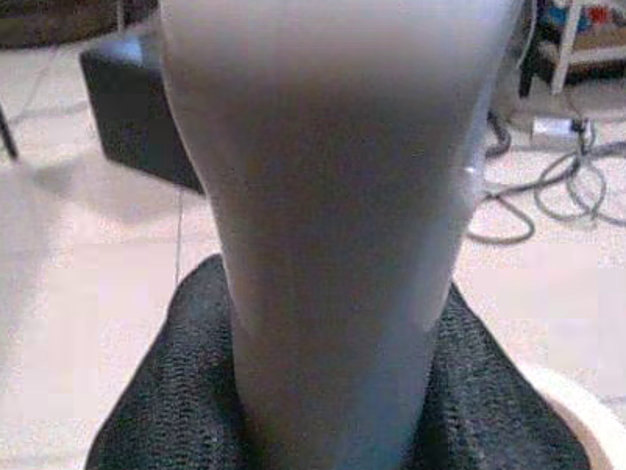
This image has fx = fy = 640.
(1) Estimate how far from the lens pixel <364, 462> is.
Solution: about 2.4 inches
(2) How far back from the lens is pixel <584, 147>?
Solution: about 57.8 inches
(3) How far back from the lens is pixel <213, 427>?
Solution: about 2.4 inches
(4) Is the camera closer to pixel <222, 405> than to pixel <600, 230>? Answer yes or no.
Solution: yes
